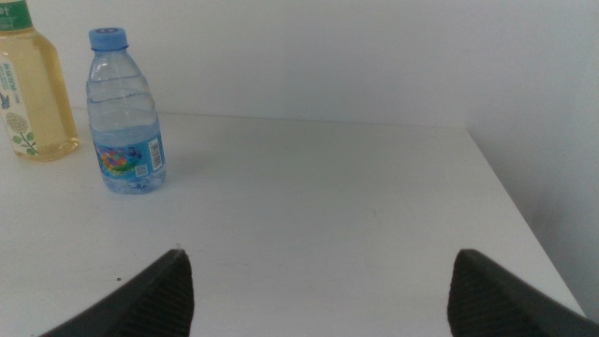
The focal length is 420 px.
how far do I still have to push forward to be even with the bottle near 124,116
Approximately 295 millimetres.
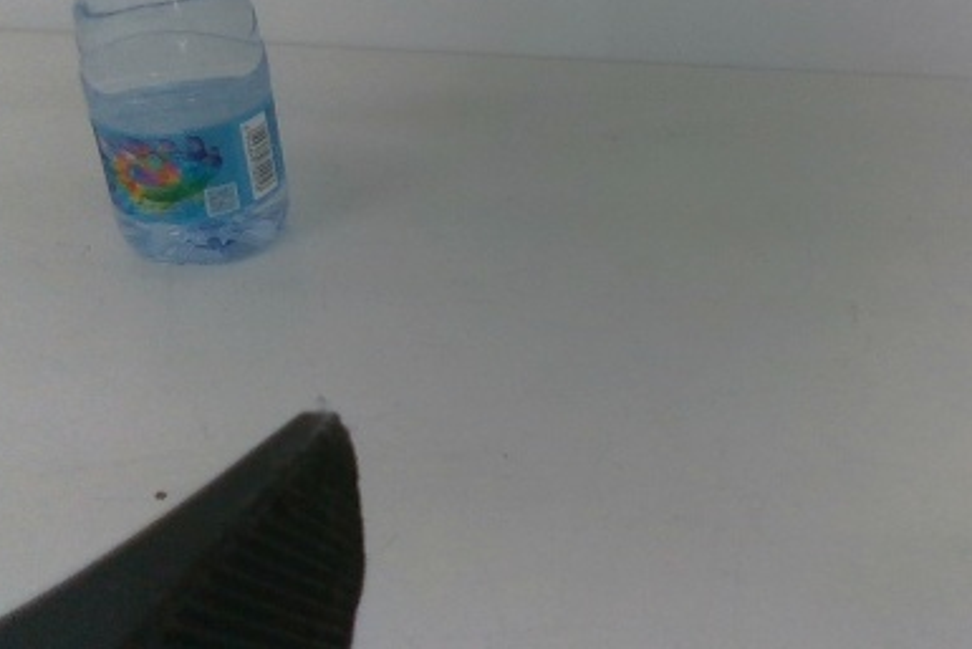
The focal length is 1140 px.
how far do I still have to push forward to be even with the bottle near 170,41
Approximately 294 millimetres.
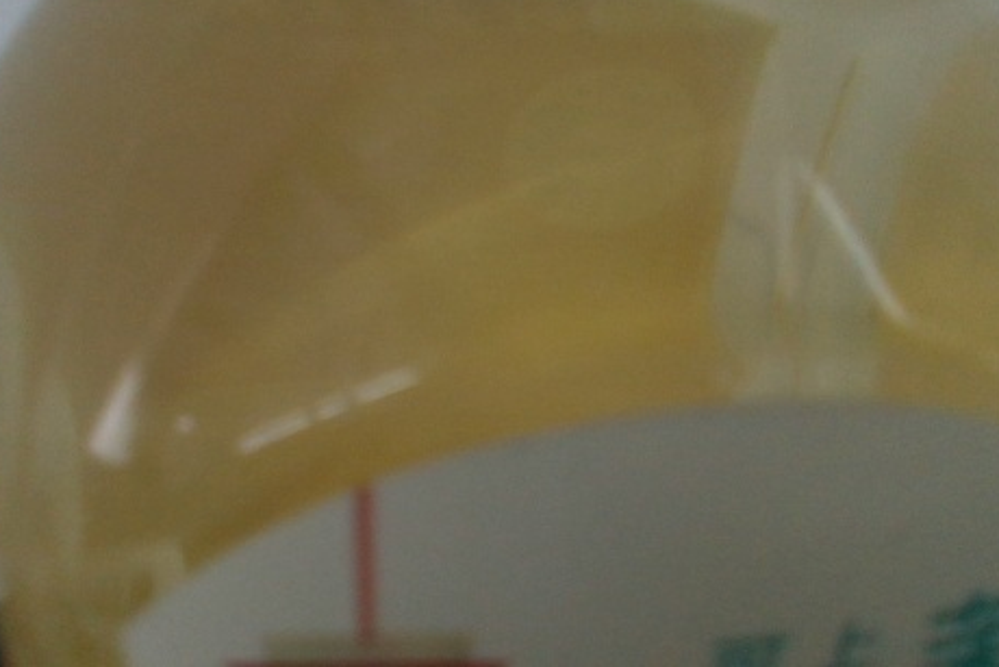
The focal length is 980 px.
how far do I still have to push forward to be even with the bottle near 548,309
Approximately 133 millimetres.
